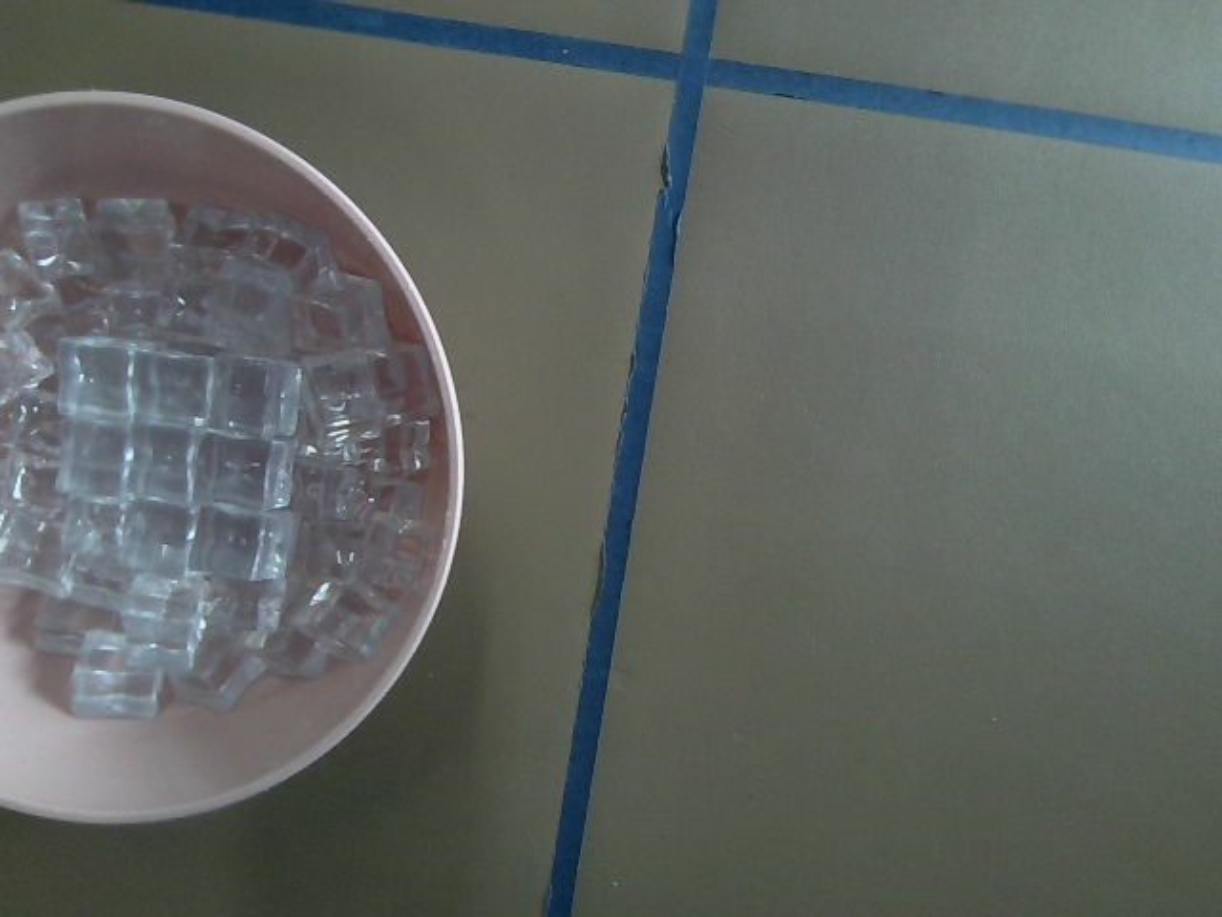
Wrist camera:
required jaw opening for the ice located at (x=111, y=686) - 2.8 centimetres.
